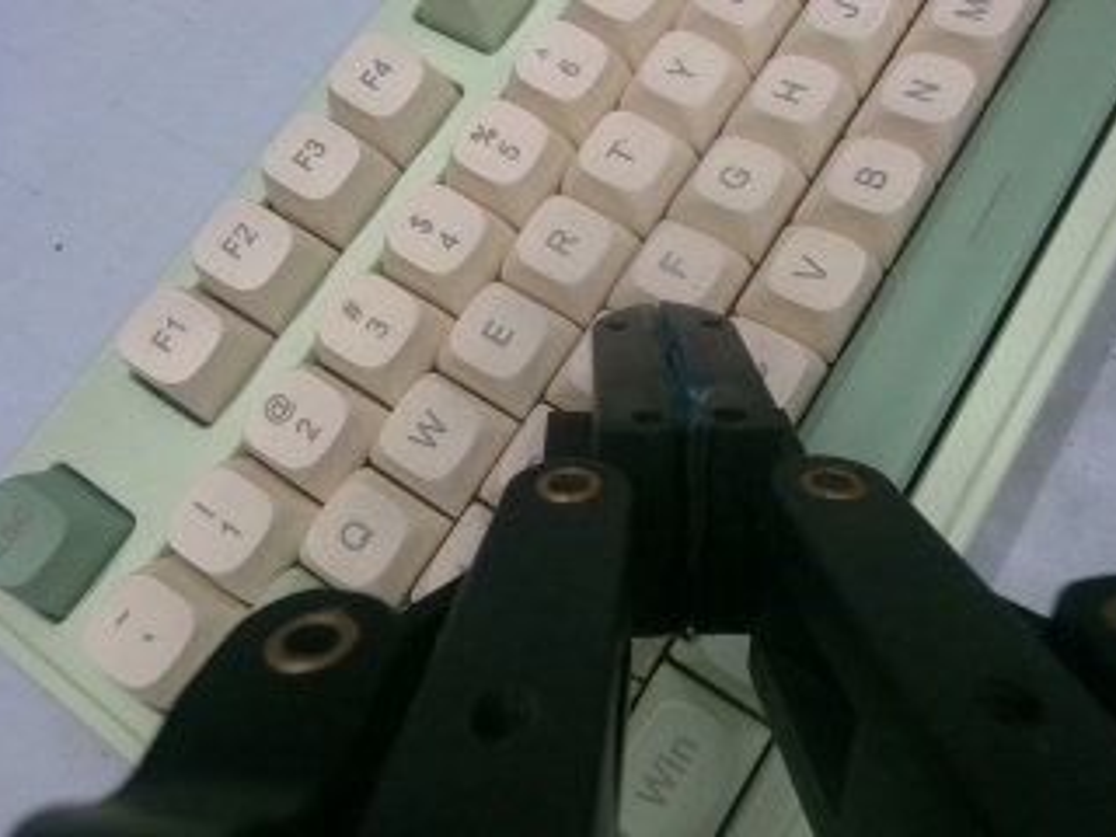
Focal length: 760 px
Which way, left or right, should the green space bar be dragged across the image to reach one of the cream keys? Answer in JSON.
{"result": "left"}

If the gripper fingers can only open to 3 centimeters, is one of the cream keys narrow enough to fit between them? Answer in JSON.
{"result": true}

